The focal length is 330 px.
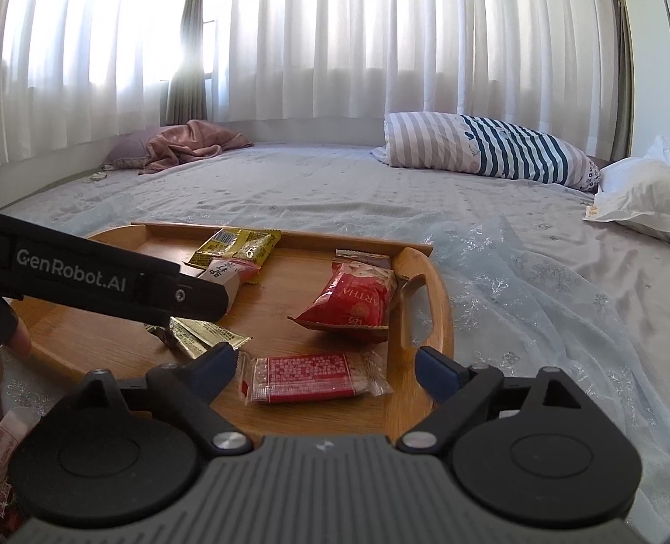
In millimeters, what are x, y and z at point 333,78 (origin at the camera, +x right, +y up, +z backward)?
(-2, 950, -1400)

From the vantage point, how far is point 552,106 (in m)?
1.172

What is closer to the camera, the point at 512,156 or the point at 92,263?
the point at 92,263

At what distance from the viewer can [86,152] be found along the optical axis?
993 mm

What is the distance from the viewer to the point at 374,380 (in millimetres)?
180

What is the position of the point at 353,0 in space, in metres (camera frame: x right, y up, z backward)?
(0.099, 1.326, -1.177)

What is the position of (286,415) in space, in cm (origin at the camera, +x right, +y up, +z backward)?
(-2.5, -7.5, -15.8)

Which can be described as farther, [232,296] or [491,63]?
[491,63]

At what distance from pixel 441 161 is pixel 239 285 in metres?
0.921

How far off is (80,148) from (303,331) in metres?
1.358

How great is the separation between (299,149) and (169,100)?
0.787 metres

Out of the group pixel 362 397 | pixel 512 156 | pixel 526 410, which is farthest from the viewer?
pixel 512 156

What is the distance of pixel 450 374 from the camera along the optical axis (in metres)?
0.097

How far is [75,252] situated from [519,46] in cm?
178.2

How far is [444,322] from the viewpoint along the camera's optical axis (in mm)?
186

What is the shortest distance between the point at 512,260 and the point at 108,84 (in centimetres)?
152.9

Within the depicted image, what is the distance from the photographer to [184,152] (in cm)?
102.7

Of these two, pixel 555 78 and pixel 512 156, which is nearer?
pixel 512 156

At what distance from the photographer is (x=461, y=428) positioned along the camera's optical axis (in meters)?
0.062

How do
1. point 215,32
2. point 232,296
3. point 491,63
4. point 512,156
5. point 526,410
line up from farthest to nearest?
point 215,32 > point 491,63 > point 512,156 > point 232,296 > point 526,410

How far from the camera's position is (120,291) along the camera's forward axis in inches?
3.38

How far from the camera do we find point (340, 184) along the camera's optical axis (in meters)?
0.714

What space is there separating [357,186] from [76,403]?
68.3cm
